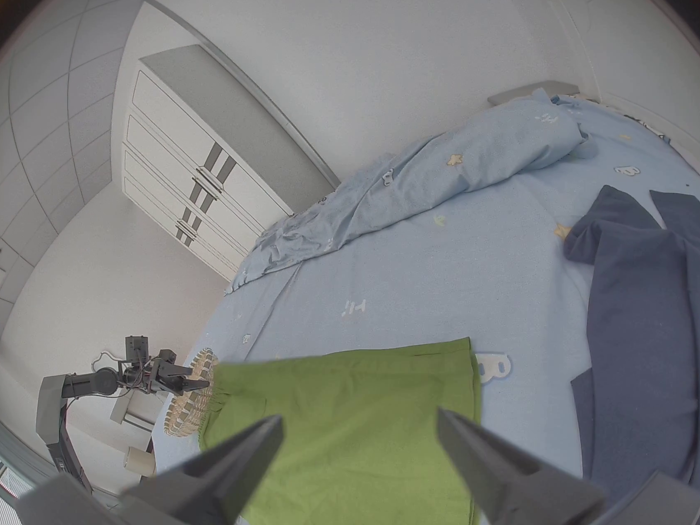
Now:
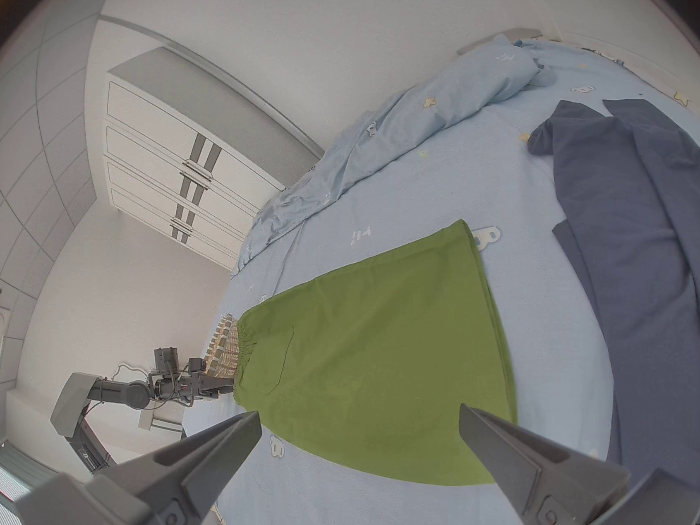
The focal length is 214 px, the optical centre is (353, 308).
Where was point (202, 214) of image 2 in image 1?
[209, 223]
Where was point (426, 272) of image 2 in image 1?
[414, 398]
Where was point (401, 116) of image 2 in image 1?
[420, 170]
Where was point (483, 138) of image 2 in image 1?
[510, 218]
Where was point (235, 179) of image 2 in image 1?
[245, 196]
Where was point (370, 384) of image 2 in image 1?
[330, 506]
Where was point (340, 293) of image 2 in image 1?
[317, 386]
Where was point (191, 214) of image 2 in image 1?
[198, 219]
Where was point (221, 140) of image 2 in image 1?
[236, 154]
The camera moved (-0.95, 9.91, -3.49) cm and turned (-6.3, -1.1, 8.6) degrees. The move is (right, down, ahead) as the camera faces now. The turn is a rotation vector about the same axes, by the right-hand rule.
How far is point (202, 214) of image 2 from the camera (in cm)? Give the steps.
In image 1: (209, 223)
Lens distortion: too large to triangulate
Depth: about 151.1 cm
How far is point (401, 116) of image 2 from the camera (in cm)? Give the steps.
In image 1: (420, 170)
Lens distortion: too large to triangulate
Depth: about 41.1 cm
